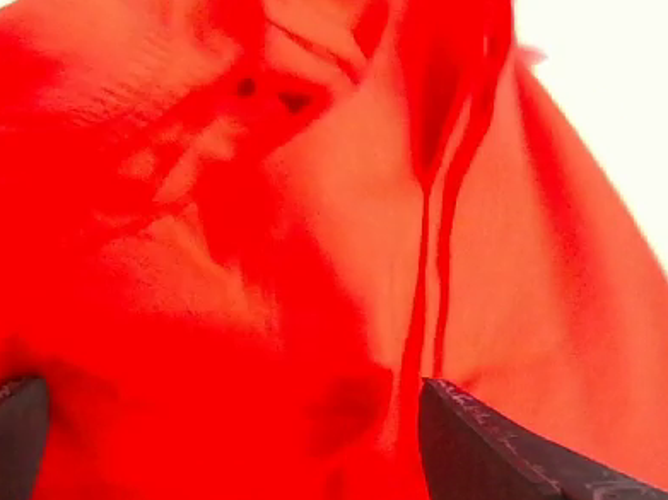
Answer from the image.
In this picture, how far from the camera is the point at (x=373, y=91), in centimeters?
17.3
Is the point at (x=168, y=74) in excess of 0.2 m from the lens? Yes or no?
No.
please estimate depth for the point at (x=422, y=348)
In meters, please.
0.173
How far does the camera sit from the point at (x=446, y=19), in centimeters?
18.6
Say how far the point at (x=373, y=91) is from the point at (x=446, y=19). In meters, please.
0.032
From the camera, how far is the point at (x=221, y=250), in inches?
5.9
